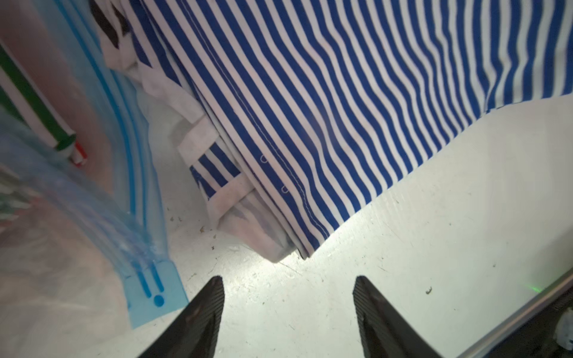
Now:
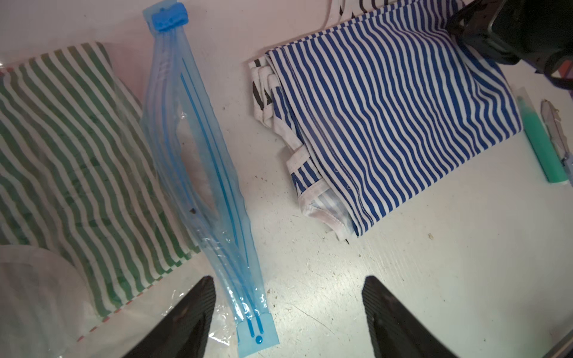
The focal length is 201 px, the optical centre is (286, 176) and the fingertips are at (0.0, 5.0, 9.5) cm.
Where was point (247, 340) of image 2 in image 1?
[142, 303]
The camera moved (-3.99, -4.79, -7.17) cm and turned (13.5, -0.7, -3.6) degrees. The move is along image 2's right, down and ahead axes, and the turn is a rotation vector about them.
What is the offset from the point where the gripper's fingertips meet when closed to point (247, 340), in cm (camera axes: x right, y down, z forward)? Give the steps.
Same point in image 1: (142, 303)
Lens distortion: small
Without the rotation = (142, 303) rotated by (-13.5, 0.7, 3.6) degrees = (106, 368)
Shift in x = 106 - 247 = -141 px
Pixels from centre = 106 - 286 = -180 px
Depth = (focal length * move right - pixels from centre * move ahead) / shift = (201 * (-3.99) - (-180) * (-7.17)) / (-141) = (-801.99 - 1290.6) / (-141) = -2092.59 / (-141) = 14.8 cm
Right of the camera: about -2.9 cm
Down from the camera: about 11.4 cm
From the fingertips = (right, down, depth) - fingertips = (-2.9, 11.4, 14.8) - (0.0, 5.0, 9.5) = (-2.9, 6.4, 5.3) cm
If I closed now, would that point be between the fingertips? no
